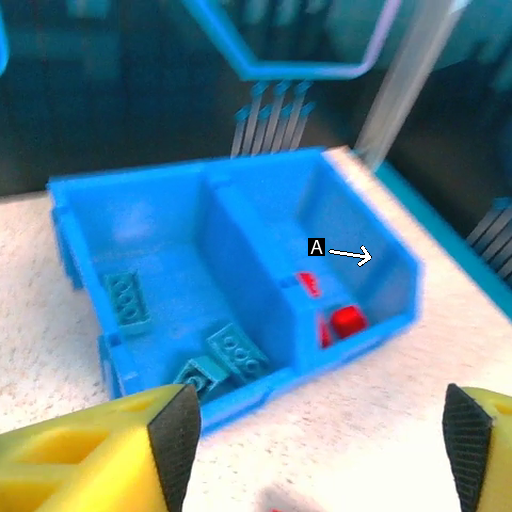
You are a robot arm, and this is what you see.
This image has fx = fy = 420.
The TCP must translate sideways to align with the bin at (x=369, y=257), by 5.5 centimeters right.
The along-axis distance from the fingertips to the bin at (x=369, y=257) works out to 36.9 centimeters.
